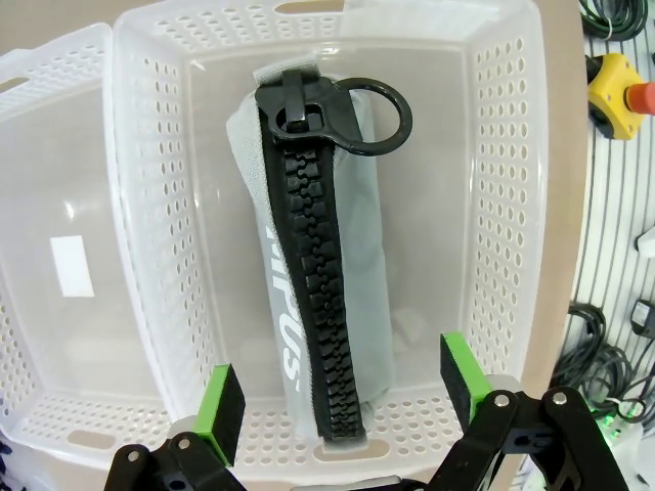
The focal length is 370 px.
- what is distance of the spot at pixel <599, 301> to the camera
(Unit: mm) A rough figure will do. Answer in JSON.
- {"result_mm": 422}
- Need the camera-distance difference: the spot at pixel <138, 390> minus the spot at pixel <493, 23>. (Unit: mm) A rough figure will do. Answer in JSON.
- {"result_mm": 114}
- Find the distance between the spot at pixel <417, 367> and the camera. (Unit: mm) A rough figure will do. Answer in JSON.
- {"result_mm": 278}
